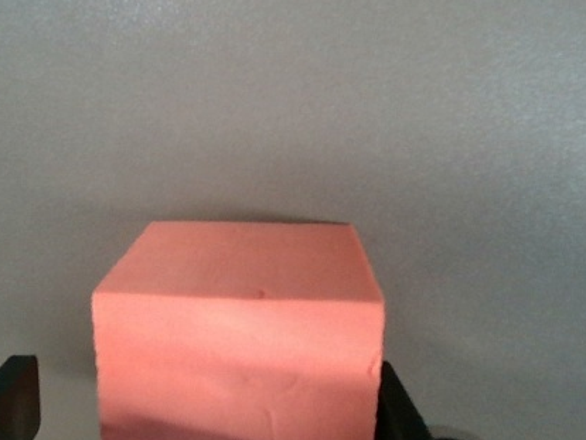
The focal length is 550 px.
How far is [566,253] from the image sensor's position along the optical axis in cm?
17.7

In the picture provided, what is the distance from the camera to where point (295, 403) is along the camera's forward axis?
12.2 cm

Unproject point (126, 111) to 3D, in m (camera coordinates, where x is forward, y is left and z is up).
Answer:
(0.162, 0.051, 0.033)

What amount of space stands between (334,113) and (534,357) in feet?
0.331

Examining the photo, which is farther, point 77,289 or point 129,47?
point 77,289

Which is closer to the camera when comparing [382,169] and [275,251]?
[275,251]

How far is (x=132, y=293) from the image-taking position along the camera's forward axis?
0.116 metres

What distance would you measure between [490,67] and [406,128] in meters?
0.029

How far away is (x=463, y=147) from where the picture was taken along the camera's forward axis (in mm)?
167

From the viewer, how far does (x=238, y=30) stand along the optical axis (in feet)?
0.512

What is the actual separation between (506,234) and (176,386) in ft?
0.360

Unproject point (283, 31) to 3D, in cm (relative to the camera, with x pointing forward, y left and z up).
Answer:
(15.7, 0.3, 5.5)

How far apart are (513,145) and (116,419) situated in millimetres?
132

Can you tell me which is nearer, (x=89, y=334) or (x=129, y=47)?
(x=129, y=47)

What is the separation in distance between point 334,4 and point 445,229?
7.5 cm

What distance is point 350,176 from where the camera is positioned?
0.169 metres

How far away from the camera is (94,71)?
0.518 feet

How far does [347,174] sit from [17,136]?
10.3 cm

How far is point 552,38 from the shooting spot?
159 millimetres

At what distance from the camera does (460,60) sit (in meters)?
0.160

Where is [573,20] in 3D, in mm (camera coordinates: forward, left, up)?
(158, -79, 56)
